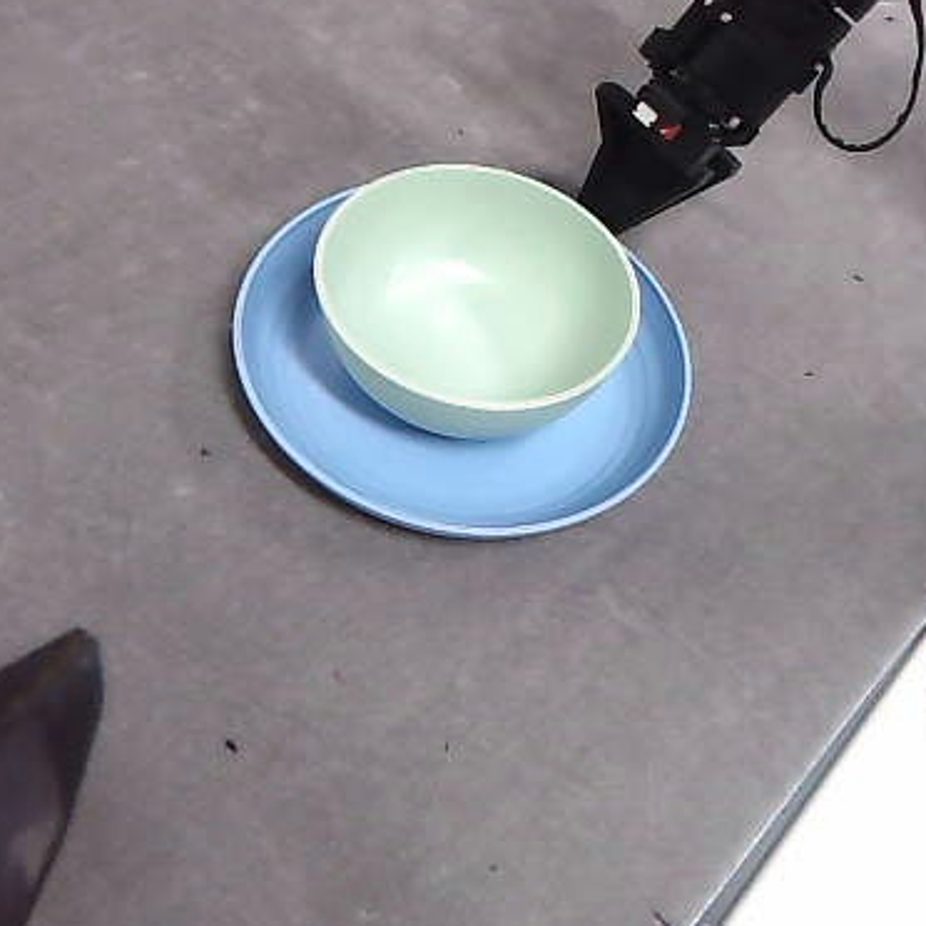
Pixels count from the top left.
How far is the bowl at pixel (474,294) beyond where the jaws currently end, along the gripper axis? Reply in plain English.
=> Along the gripper's pointing direction, the bowl at pixel (474,294) lies ahead of the fingertips by 0.410 m.
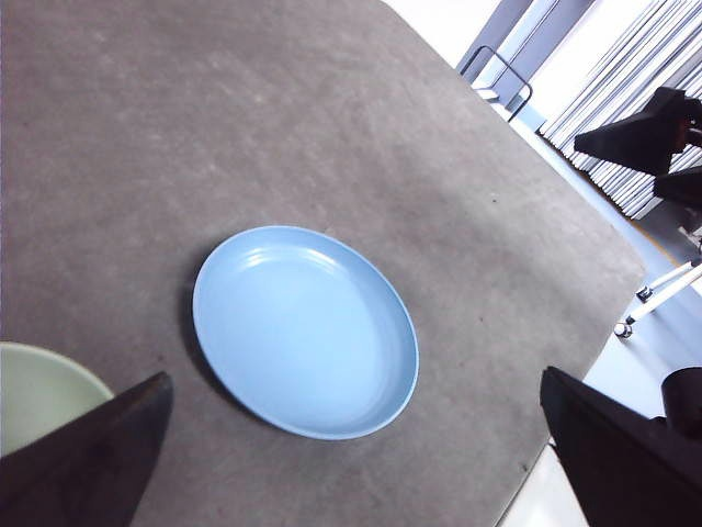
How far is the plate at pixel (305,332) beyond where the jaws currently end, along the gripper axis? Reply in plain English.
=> Along the gripper's pointing direction, the plate at pixel (305,332) lies ahead of the fingertips by 0.273 m.
